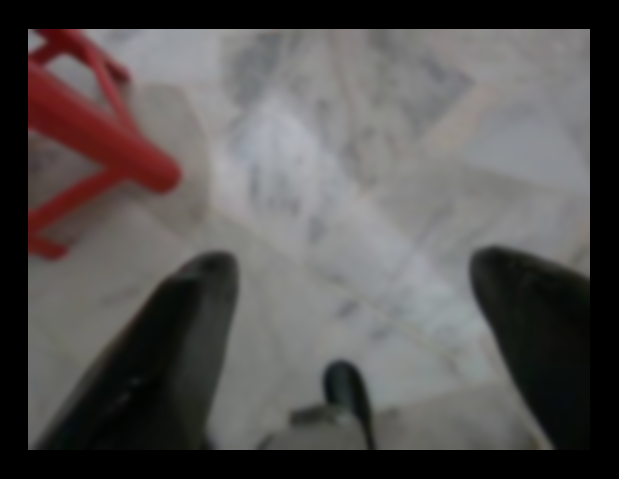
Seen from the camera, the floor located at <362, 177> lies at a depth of 69.6 centimetres.
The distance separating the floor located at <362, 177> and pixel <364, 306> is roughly 24.9 centimetres.
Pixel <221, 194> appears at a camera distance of 73.9 centimetres.
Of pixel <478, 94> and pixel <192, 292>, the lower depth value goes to pixel <192, 292>.
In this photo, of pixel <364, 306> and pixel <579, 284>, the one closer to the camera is pixel <579, 284>.
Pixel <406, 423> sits 62.5 centimetres from the camera.
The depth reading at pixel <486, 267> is 9.0 centimetres.
